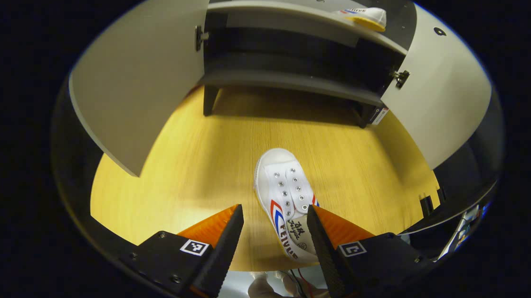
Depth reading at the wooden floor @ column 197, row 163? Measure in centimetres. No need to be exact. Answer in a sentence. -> The distance from the camera to the wooden floor @ column 197, row 163 is 29cm.
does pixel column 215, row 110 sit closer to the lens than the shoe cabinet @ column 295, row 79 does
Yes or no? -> No.
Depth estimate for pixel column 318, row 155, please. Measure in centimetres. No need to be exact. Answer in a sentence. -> The distance from the camera to pixel column 318, row 155 comes out to 32cm.
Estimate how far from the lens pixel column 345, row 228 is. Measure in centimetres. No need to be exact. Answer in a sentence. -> The camera sees pixel column 345, row 228 at a depth of 9cm.
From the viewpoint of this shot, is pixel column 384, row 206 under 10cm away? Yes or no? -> No.
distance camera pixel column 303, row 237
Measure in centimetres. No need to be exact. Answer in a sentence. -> From the lens, pixel column 303, row 237 is about 17cm away.
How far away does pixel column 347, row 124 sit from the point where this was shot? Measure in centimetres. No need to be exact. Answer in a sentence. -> The camera is separated from pixel column 347, row 124 by 40cm.
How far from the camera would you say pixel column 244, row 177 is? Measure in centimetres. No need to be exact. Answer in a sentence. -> The distance from the camera to pixel column 244, row 177 comes out to 28cm.
